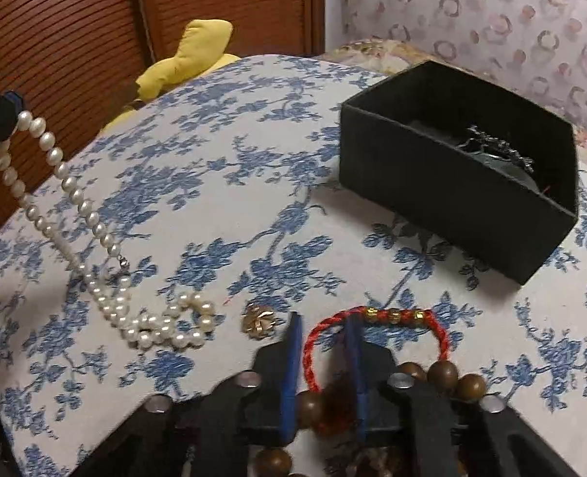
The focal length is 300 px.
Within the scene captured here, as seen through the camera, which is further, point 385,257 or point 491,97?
point 491,97

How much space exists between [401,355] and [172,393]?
103 millimetres

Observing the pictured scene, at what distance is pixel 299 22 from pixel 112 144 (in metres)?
1.106

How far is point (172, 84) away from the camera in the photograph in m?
0.519

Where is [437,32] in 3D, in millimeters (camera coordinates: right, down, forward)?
(884, -1357, 1431)

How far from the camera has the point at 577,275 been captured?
0.404 ft

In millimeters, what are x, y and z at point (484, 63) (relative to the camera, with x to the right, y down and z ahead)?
(1169, -1134, 1368)

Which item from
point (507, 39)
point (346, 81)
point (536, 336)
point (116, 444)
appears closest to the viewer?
point (116, 444)

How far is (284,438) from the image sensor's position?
0.063 meters

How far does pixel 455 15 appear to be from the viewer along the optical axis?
1.265 meters

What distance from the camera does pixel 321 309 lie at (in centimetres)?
13.4

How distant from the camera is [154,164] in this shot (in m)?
0.224

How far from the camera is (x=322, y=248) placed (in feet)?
0.511

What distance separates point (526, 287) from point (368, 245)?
9.4 centimetres

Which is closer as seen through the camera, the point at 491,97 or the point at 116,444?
the point at 116,444

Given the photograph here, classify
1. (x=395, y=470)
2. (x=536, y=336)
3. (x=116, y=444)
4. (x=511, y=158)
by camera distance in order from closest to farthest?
(x=116, y=444), (x=395, y=470), (x=536, y=336), (x=511, y=158)

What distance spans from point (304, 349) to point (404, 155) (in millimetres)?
101

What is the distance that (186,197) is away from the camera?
0.631ft

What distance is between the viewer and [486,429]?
0.161ft

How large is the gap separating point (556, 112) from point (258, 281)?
212.5cm

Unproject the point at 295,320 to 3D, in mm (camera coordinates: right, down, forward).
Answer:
(0, 32, 115)

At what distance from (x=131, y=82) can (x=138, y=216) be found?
1.422 ft
